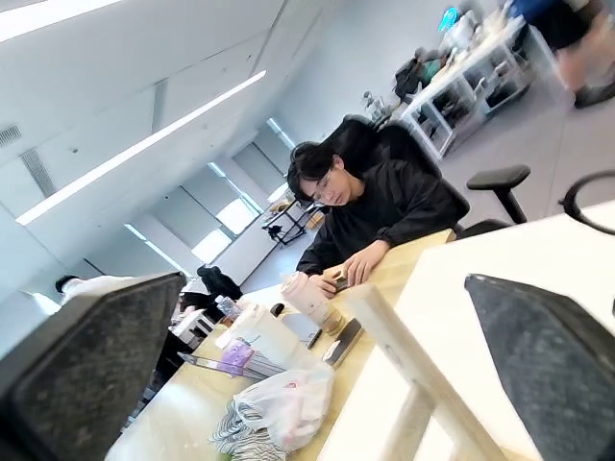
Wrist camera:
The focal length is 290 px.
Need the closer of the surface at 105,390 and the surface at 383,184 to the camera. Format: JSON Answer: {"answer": "surface at 105,390"}
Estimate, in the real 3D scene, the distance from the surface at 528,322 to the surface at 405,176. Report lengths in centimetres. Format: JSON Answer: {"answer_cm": 89.8}
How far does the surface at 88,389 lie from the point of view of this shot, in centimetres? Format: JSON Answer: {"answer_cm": 5.8}
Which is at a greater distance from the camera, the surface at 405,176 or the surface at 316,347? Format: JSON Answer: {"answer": "surface at 405,176"}
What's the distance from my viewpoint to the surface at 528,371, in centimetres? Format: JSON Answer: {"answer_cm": 6.9}
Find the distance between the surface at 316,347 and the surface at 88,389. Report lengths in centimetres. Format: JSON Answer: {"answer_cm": 65.9}
